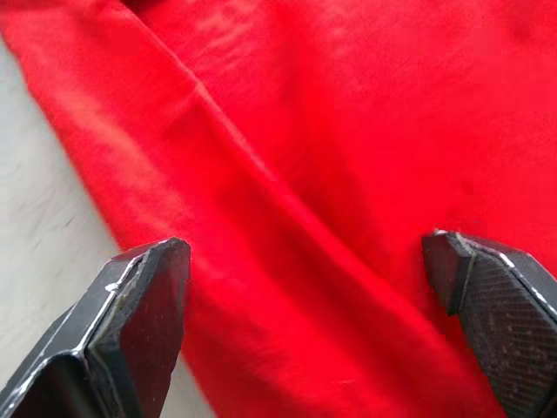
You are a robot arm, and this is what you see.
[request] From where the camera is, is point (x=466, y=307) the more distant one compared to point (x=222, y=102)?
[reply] No
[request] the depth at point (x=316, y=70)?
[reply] 11.7 cm
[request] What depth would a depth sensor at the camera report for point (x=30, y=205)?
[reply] 14.0 cm
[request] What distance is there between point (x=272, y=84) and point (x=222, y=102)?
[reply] 2.0 cm
